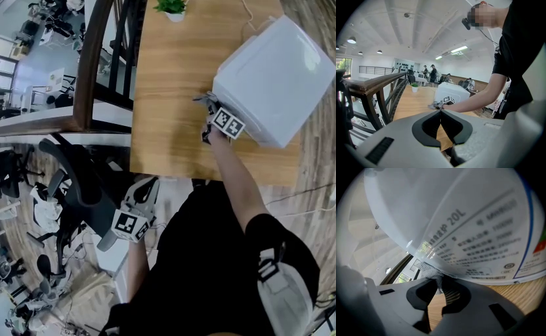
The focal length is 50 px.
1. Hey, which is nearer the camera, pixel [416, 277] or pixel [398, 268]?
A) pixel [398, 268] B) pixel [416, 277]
A
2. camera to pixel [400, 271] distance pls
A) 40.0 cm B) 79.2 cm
A
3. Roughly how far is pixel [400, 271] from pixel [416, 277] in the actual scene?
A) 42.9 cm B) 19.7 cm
B
